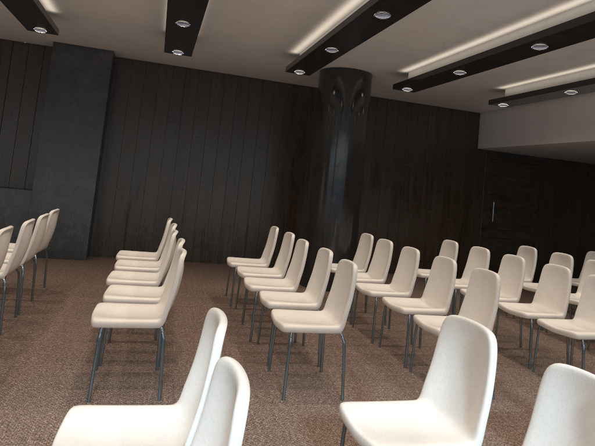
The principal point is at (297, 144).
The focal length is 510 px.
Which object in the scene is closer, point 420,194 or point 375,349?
point 375,349

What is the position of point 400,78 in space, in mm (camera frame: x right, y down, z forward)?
(1537, -985, 7633)

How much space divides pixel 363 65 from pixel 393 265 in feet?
13.1

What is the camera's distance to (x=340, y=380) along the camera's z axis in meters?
3.80

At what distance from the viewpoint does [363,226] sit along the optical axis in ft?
29.8

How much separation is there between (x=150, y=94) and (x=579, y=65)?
611 centimetres

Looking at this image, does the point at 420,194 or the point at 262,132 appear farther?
the point at 420,194

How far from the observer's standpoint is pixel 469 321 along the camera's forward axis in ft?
7.46

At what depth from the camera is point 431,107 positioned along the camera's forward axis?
9.57 meters

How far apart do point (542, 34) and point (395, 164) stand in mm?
5027

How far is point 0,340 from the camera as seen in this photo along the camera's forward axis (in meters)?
3.92

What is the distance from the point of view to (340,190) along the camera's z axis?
715cm

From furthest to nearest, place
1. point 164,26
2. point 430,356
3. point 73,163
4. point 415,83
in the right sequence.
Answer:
point 73,163, point 415,83, point 164,26, point 430,356

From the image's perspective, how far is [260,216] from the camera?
8.60m

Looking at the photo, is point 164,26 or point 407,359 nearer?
point 407,359

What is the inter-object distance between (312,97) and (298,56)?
2.71m

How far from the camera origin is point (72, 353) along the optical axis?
3.80 meters

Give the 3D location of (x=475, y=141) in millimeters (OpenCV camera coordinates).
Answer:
(3425, -46, 9793)

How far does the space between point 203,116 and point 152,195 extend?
1.52m

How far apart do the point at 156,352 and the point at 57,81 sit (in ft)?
16.3

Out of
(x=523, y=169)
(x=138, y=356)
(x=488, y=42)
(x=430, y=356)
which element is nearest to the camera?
(x=138, y=356)

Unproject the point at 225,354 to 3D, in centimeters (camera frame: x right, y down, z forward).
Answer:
(-58, 170, 412)

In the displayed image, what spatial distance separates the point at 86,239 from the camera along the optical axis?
7495mm
